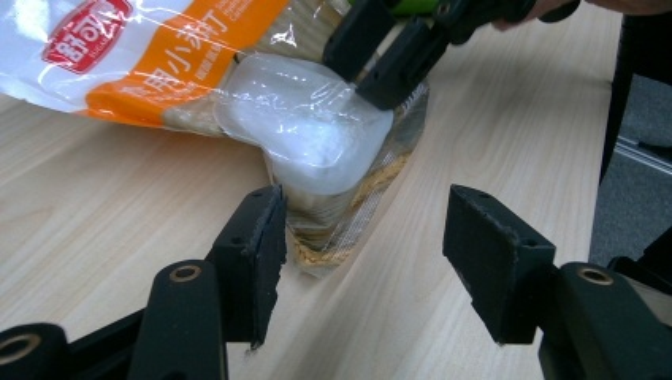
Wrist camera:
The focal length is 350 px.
<question>Point [620, 78] is less than 40 cm from camera, true?</question>
<answer>Yes</answer>
<question>Can you measure point [68, 187] to point [72, 116]?</question>
<answer>5.2 cm</answer>
<question>Tell which is farther away: point [129, 212] or point [72, 116].</question>
<answer>Point [72, 116]</answer>
<question>I'd like the distance from the camera to point [217, 102].</question>
<answer>15.8 cm</answer>
<question>What is the depth value of point [352, 252]?</question>
<answer>16.4 cm</answer>
<question>How far back from the lens is point [328, 41]?</question>
<answer>18.2 cm</answer>
